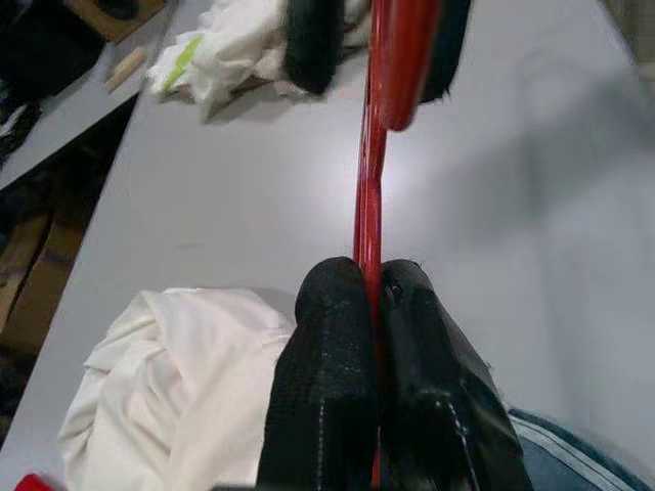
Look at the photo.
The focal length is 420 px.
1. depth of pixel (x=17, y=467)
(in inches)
18.6 in
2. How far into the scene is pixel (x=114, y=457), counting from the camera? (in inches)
10.5 in
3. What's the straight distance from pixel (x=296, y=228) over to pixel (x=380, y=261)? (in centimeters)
30.1 cm
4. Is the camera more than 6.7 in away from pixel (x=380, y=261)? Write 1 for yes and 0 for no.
0
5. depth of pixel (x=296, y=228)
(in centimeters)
38.5 cm
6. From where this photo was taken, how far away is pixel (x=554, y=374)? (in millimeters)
225 mm
